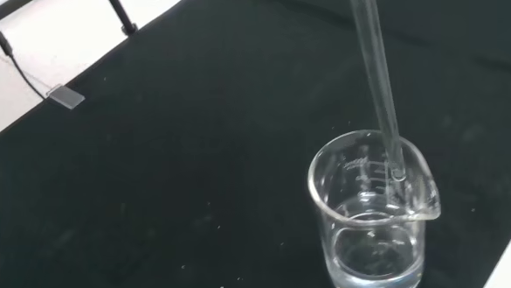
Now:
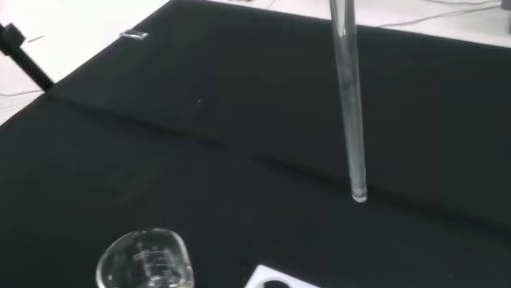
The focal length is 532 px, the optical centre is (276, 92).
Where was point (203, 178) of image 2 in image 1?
[406, 81]
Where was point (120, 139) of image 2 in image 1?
[301, 30]
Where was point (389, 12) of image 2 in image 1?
out of view
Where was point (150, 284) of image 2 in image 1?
[363, 199]
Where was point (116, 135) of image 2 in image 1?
[296, 25]
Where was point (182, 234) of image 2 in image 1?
hidden
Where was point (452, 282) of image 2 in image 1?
out of view
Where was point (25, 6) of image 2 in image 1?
out of view
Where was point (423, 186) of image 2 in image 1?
out of view
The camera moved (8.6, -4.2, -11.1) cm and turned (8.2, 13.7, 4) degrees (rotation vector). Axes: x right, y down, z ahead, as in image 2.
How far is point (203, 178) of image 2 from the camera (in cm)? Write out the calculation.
Match in image 1: (406, 81)
Lens distortion: small
With the camera's turn undone = (406, 81) rotated by (-8.2, -13.7, -4) degrees = (278, 153)
Shift in x = 278 − 203 = 75 px
Pixels from centre = 278 − 276 = 2 px
Depth = (focal length × move right − pixels from centre × move ahead) / shift = (532 × 8.6 − 2 × (-11.1)) / 75 = (4575.2 − (-22.2)) / 75 = 4597.4 / 75 = 61.3 cm
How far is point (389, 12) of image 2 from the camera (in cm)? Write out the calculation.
Match in image 1: out of view, so can't triangulate
Depth by eye ≈ 256.9 cm
